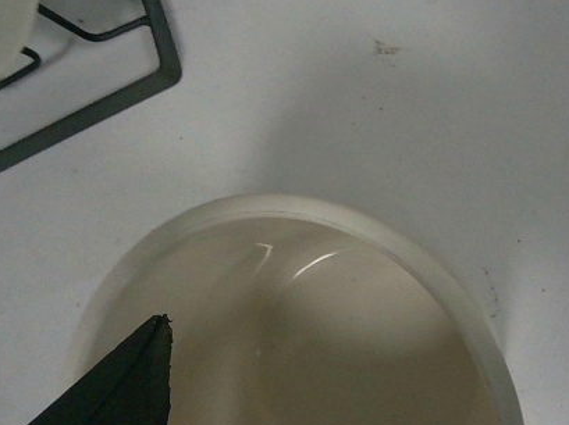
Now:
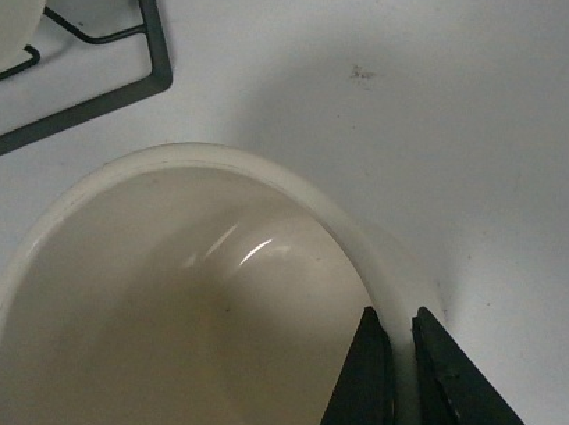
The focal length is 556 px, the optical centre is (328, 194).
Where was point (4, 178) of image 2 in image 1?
[17, 190]
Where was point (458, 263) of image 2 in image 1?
[506, 247]
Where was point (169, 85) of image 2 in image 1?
[179, 78]
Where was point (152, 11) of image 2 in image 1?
[154, 1]
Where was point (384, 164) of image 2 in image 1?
[418, 146]
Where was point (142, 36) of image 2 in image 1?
[146, 29]
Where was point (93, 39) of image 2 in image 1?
[95, 36]
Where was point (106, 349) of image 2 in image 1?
hidden
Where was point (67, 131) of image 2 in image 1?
[77, 135]
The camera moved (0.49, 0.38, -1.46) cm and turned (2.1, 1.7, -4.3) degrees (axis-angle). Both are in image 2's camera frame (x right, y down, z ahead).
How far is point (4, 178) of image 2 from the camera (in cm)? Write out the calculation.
In image 1: (17, 190)
Lens distortion: small
Without the rotation = (17, 190) rotated by (-2.1, -1.7, 4.3) degrees = (-4, 186)
Shift in x = -4 − 4 = -8 px, too small to triangulate
Depth ≈ 24.2 cm
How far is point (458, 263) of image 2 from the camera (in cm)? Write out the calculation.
In image 1: (506, 247)
Lens distortion: small
Without the rotation = (506, 247) rotated by (-2.1, -1.7, 4.3) degrees = (484, 280)
Shift in x = 484 − 458 = 26 px
Pixels from centre = 484 − 328 = 156 px
Depth = (focal length × move right − pixels from centre × move ahead) ÷ shift = (556 × 0.49 − 156 × (-1.46)) ÷ 26 = (272.44 − (-227.76)) ÷ 26 = 500.2 ÷ 26 = 19.2 cm
